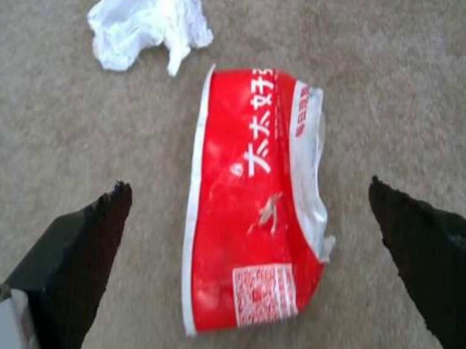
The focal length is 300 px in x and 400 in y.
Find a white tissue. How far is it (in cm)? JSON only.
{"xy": [146, 22], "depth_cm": 25.9}
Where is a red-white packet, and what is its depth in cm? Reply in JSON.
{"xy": [255, 200], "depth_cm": 20.4}
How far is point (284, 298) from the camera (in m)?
0.173
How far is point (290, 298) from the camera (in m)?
0.173
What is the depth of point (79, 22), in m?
0.280
